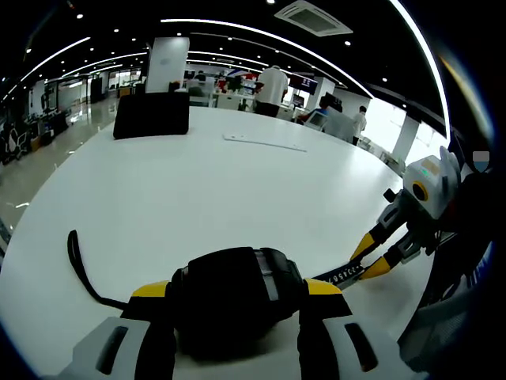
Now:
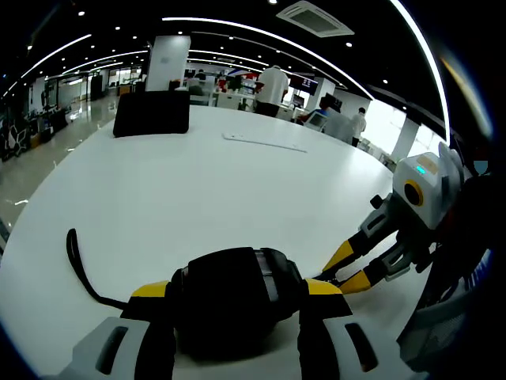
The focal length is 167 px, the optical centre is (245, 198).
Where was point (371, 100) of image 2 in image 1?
[371, 98]
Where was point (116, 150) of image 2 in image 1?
[117, 151]
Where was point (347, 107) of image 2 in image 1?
[347, 106]
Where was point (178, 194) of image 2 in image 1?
[178, 194]
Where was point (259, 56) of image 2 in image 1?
[258, 56]
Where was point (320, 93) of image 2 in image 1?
[320, 92]
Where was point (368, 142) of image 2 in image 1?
[368, 141]
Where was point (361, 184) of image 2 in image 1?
[362, 184]
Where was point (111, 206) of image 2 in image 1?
[112, 207]
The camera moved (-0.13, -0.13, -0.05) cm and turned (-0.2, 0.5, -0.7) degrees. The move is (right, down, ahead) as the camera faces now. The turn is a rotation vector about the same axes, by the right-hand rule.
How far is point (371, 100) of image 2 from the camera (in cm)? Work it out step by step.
In image 1: (371, 98)
Lens distortion: too large to triangulate
Estimated depth ≈ 401.4 cm
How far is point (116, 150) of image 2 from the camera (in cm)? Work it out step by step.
In image 1: (117, 151)
Lens distortion: too large to triangulate
Estimated depth ≈ 27.6 cm
